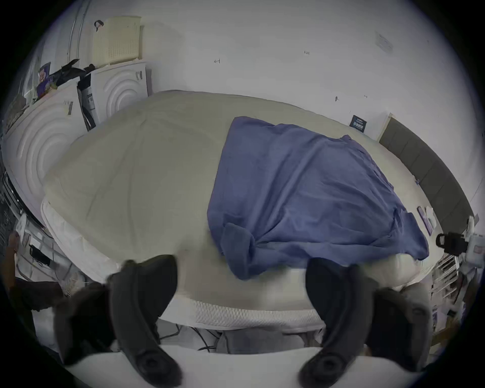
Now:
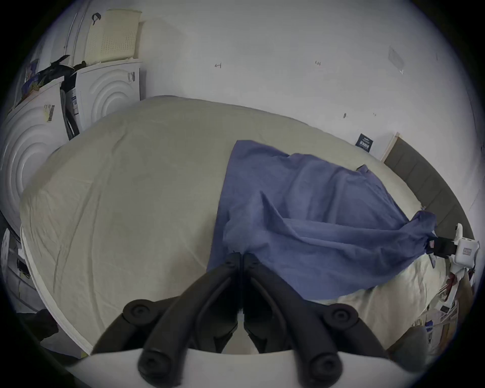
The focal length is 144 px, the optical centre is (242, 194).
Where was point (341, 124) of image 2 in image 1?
[334, 108]
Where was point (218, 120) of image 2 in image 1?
[220, 106]
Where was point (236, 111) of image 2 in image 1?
[234, 99]
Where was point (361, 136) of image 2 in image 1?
[354, 117]
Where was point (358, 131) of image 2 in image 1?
[350, 113]
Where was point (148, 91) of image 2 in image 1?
[154, 87]
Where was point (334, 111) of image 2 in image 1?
[325, 95]
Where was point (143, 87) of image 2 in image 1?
[148, 84]
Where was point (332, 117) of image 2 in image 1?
[324, 100]
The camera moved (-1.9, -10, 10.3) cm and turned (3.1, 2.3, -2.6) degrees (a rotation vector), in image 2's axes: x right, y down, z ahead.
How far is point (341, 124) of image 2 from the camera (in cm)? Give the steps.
Match in image 1: (334, 108)
Lens distortion: too large to triangulate
Depth ~ 85.4 cm
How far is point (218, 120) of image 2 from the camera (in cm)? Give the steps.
Match in image 1: (220, 106)
Lens distortion: too large to triangulate
Depth ~ 50.1 cm
